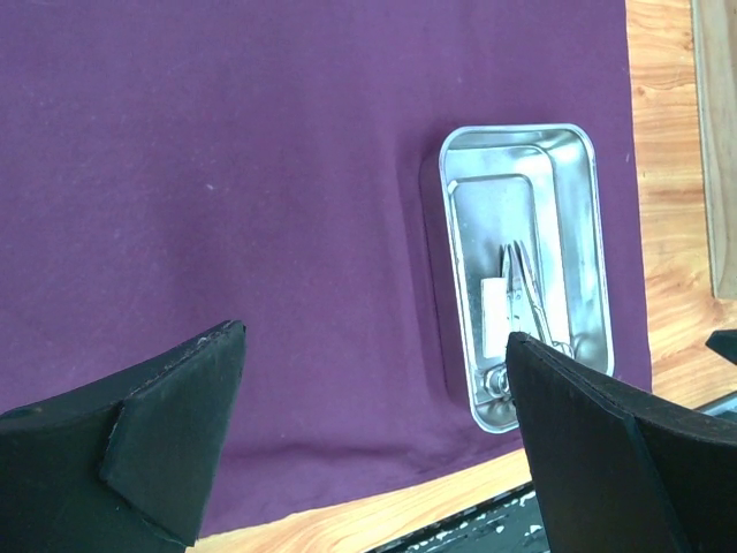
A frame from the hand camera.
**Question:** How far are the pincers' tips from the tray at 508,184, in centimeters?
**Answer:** 30.2 cm

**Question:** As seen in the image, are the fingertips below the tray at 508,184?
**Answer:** yes

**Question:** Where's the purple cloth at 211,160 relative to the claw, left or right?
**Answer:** left

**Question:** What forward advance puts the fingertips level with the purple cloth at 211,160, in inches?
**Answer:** 6.8 in

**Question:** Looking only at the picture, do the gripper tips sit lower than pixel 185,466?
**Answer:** no

